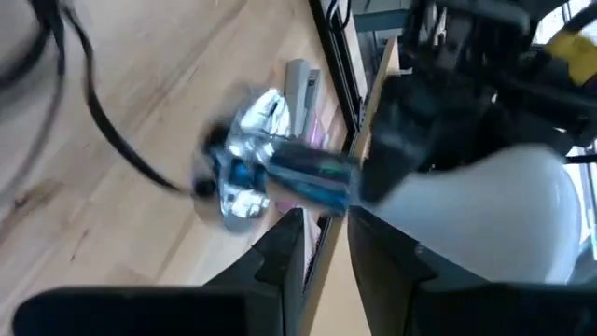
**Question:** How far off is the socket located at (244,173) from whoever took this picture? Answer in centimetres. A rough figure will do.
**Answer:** 17 cm

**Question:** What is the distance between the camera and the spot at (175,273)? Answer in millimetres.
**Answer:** 295 mm

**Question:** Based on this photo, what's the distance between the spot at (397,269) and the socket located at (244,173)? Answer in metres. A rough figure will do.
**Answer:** 0.12 m

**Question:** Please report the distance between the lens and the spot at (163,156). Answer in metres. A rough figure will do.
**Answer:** 0.27 m

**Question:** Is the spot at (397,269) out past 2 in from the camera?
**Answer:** yes

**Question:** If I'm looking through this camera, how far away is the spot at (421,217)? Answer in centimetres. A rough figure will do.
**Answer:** 16 cm

